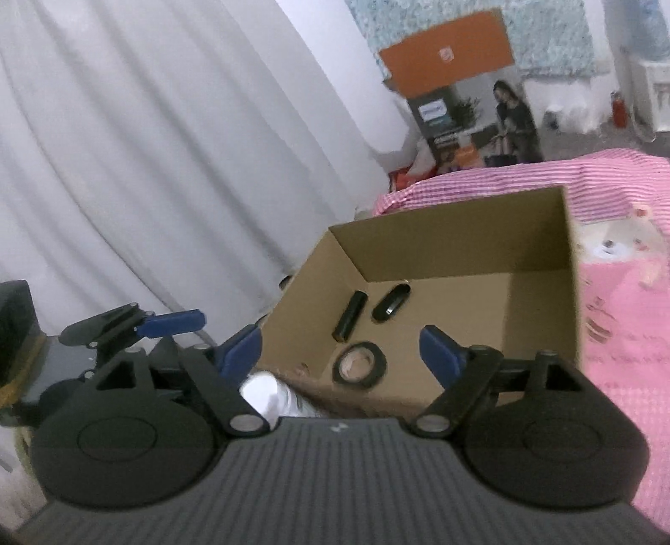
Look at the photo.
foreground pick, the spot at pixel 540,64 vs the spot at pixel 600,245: the spot at pixel 600,245
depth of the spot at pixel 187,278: 41.1 inches
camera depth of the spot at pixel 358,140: 53.9 inches
